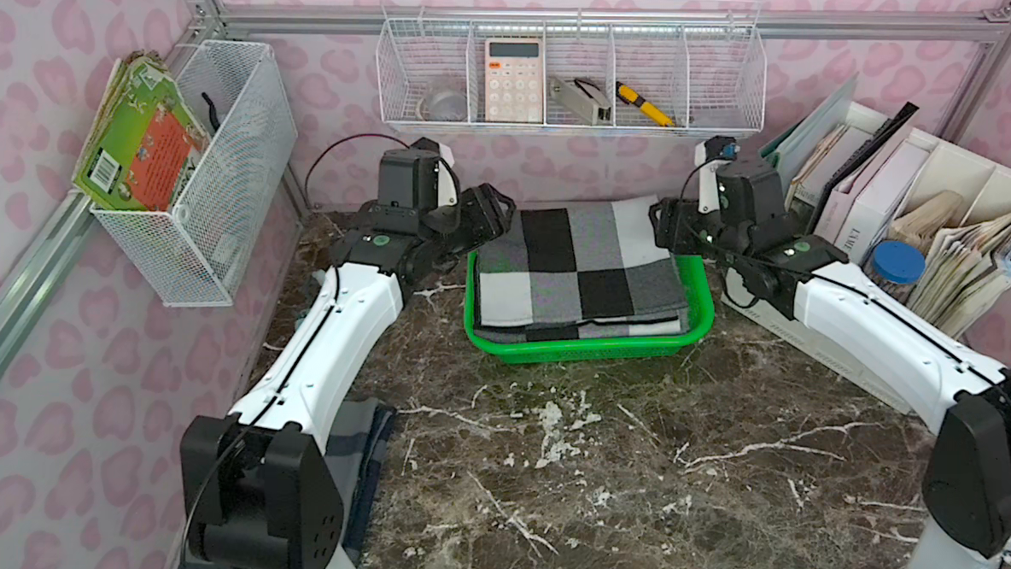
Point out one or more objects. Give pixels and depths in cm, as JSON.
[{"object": "green binder folder", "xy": [787, 151], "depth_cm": 86.0}, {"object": "pink white calculator", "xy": [506, 98], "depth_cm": 97.0}]
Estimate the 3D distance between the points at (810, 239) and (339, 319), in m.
0.464
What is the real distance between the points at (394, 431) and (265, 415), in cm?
50.2
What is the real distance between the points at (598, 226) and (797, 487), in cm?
48.0
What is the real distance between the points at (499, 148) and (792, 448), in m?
0.718
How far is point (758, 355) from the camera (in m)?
1.020
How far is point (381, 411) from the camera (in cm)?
93.3
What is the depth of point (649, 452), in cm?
92.0
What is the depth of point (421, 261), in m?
0.638
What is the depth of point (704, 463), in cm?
90.9
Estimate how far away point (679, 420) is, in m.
0.950
